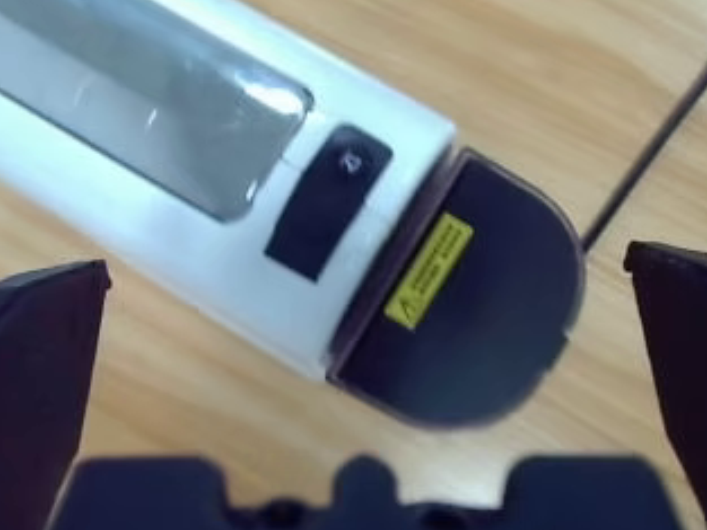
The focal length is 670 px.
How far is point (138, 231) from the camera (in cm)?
22.1
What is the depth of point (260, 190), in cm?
20.5
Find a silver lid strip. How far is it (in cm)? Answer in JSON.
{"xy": [53, 32], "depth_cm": 20.9}
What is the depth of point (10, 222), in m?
0.433
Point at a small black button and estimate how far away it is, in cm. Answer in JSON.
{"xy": [326, 199], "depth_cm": 20.4}
